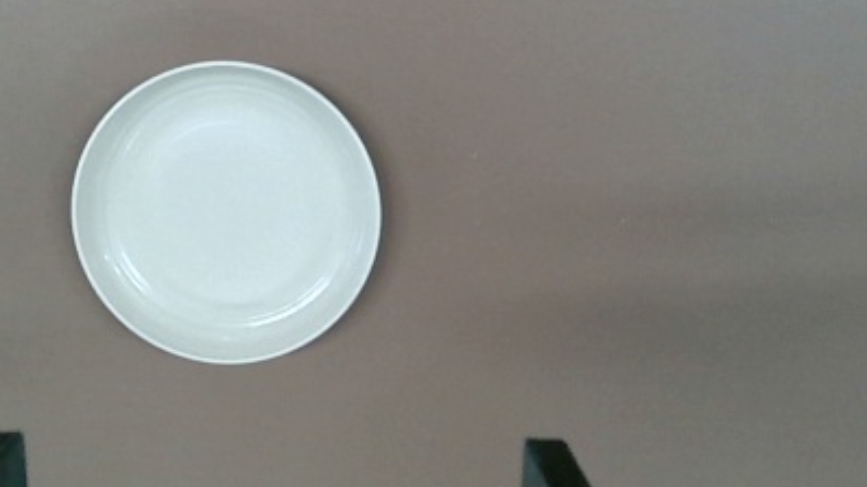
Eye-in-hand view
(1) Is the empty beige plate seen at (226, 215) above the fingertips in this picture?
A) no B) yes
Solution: B
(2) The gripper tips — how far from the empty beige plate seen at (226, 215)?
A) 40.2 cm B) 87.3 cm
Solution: A
